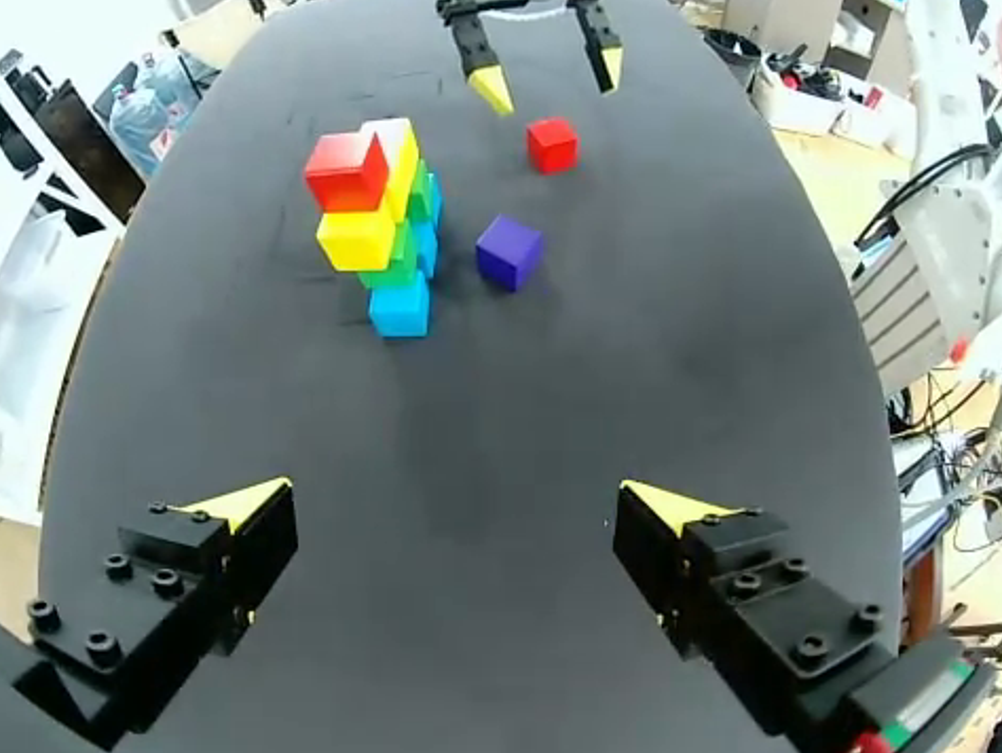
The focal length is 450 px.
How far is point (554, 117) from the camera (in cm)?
36.8
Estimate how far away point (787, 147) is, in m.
1.325
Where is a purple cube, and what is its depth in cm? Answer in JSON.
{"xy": [510, 246], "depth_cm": 26.8}
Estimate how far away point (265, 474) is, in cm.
24.8
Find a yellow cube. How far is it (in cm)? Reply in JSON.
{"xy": [356, 240], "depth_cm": 21.2}
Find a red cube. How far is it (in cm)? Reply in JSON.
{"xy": [345, 168], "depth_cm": 19.2}
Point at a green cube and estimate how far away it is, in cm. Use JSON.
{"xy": [398, 273], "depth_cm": 25.0}
